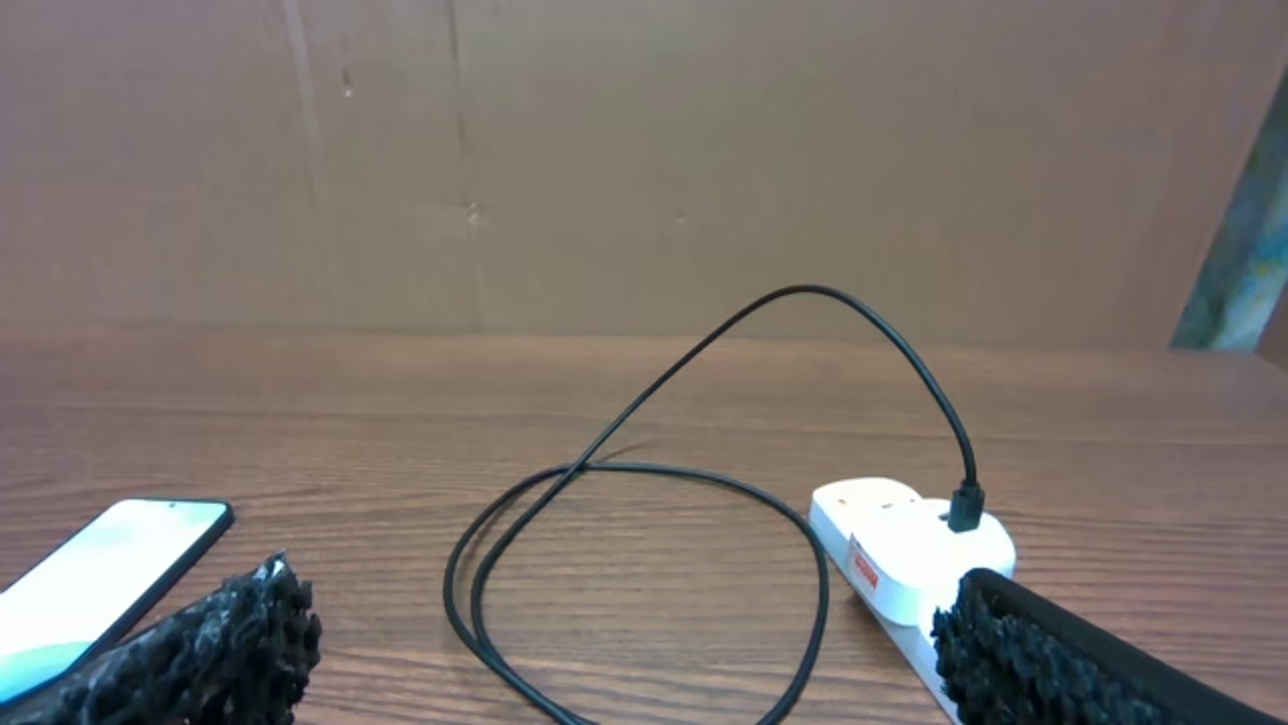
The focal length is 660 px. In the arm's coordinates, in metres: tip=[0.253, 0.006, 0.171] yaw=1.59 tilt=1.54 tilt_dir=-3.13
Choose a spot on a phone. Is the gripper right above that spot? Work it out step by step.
Phone: pixel (83, 597)
Where the gripper would land: below the picture
Gap right in the picture ~ -0.276 m
Gap up in the picture ~ 0.165 m
Picture right, in the arm's axes = (cos(yaw), sin(yaw)) = (cos(1.59), sin(1.59)) = (-0.019, 1.000)
Picture up, in the arm's axes = (-sin(yaw), cos(yaw)) = (-1.000, -0.019)
Move = gap right * picture right + gap up * picture up = -0.276 * (-0.019, 1.000) + 0.165 * (-1.000, -0.019) = (-0.160, -0.279) m
Goal = tip + move = (0.253, 0.006) + (-0.160, -0.279) = (0.093, -0.273) m
Distance to move = sqrt((-0.160)**2 + (-0.279)**2) = 0.322 m
Lined up (within 0.02 m)? 0.322 >= 0.02, so no
